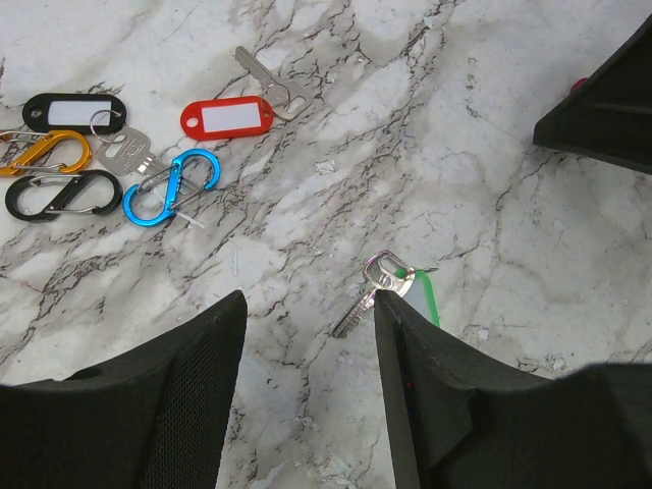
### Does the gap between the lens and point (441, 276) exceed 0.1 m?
yes

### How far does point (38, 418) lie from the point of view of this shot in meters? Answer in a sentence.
In this image, the depth of point (38, 418) is roughly 0.045 m.

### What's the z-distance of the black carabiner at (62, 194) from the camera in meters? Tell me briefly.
The depth of the black carabiner at (62, 194) is 0.189 m.

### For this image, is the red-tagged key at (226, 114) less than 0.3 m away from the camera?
yes

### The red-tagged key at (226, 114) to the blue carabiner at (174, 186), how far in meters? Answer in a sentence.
The distance separating the red-tagged key at (226, 114) and the blue carabiner at (174, 186) is roughly 0.049 m.

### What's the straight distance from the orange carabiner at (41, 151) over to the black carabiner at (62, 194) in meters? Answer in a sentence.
The straight-line distance between the orange carabiner at (41, 151) and the black carabiner at (62, 194) is 0.025 m.

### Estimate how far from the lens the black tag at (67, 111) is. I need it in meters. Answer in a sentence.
In this image, the depth of the black tag at (67, 111) is roughly 0.200 m.

